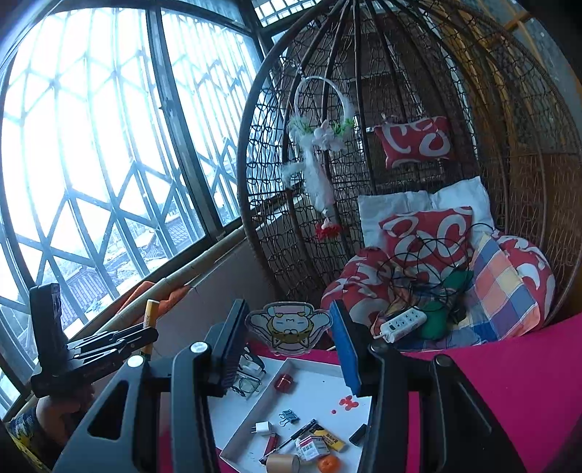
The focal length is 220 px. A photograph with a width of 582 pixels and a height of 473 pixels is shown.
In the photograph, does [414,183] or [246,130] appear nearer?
[246,130]

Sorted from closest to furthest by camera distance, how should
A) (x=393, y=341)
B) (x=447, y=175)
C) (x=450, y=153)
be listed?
(x=393, y=341) < (x=450, y=153) < (x=447, y=175)

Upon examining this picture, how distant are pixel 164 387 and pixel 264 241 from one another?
0.541 metres

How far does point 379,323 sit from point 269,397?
12.93 inches

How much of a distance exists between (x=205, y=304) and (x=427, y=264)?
2.451 feet

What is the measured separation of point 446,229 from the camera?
26.68 inches

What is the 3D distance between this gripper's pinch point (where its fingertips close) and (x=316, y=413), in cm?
40.7

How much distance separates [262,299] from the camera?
80.6 cm

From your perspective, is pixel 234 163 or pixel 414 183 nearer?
pixel 414 183

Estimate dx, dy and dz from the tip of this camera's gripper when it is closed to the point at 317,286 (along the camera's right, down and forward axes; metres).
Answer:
(0.091, 0.093, 0.579)

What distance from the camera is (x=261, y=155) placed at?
594mm

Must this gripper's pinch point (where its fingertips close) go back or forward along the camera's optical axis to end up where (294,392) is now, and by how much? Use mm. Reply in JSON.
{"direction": "forward", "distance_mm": 313}

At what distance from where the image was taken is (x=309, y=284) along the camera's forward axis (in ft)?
2.250

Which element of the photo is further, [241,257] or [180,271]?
[241,257]

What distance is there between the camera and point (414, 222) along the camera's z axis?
74.3 cm

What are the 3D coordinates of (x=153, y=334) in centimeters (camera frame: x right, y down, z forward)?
(-15.9, 10.4, 21.4)

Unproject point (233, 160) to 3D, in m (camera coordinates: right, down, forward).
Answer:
(-0.281, -0.435, 1.069)

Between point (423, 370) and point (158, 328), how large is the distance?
0.553 meters

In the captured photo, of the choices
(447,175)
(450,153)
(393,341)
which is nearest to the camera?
(393,341)

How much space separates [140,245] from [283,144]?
22.54 inches

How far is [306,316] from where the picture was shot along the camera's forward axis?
11.6cm

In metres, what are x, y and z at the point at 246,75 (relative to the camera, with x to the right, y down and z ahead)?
(-0.275, -1.117, 1.144)

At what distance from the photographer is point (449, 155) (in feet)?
2.183

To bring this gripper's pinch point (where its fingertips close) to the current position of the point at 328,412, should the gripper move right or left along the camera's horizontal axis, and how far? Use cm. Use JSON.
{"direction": "right", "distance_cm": 8.2}

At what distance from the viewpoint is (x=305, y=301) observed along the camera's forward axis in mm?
634

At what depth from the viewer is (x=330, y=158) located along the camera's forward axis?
83.3cm

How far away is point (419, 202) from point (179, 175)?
968 mm
